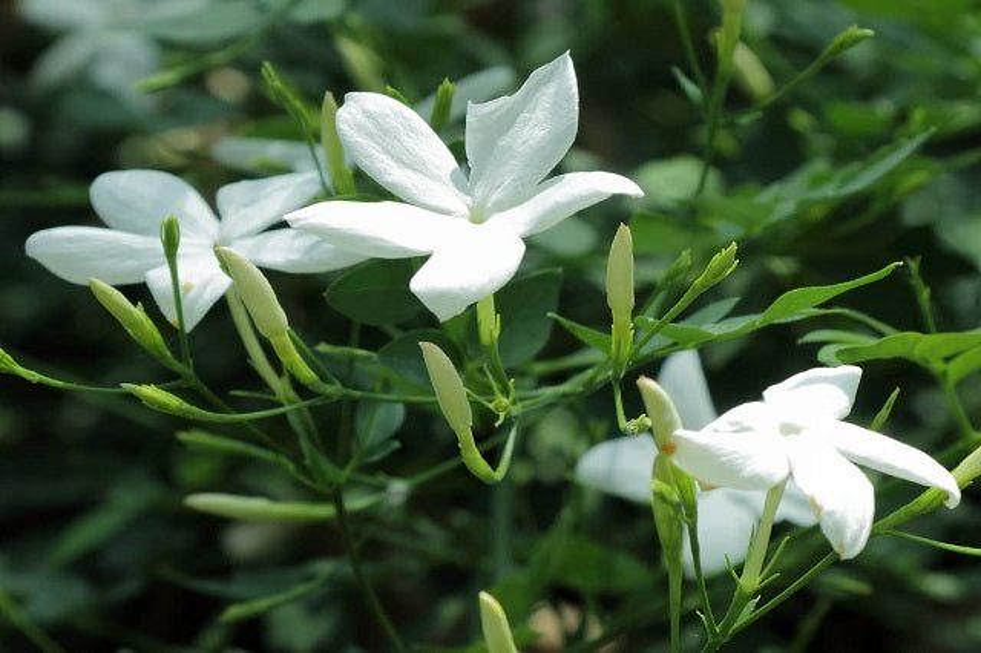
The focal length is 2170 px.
[INFO] the white petal located at 377,227 z distance from camera: 9.4 inches
[INFO] the five-petaled flower located at 459,195 size along longest axis: 1.6 inches
